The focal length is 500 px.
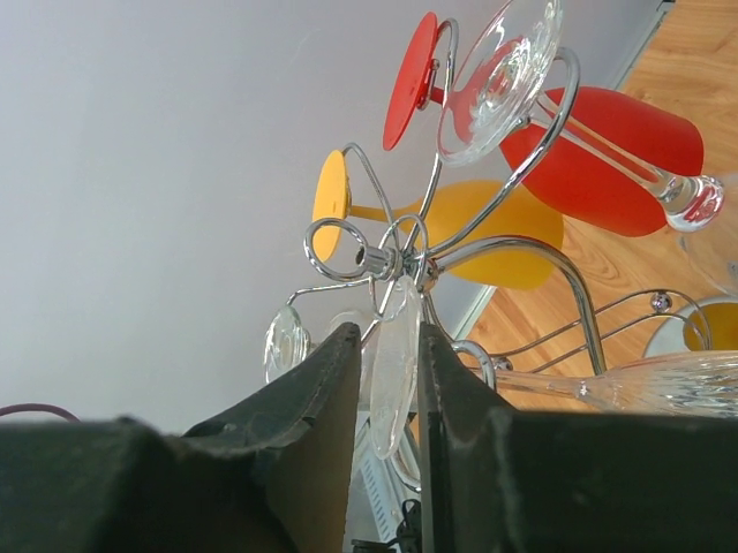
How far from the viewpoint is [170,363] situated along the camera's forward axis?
0.73 m

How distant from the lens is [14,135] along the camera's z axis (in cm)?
53.9

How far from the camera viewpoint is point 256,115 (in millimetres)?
581

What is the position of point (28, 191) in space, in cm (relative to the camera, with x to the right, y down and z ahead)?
(-37.6, -9.4, 57.0)

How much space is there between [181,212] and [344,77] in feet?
0.84

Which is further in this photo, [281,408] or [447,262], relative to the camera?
[447,262]

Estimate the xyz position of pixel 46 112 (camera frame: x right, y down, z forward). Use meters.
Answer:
(-0.335, -0.172, 0.535)

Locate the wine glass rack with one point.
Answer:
(381,263)

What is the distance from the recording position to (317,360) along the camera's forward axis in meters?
0.11

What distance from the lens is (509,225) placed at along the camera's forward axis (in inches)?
13.12

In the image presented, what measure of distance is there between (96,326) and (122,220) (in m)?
0.16

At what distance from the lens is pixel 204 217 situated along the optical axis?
63.1cm

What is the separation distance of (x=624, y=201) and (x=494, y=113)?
5.79 inches

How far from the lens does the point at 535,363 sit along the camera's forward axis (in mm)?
575

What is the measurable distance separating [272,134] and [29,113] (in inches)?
9.66

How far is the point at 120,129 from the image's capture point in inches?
22.01

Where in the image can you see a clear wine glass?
(727,398)

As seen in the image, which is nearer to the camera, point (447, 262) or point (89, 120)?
point (447, 262)

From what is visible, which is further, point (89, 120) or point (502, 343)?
point (502, 343)
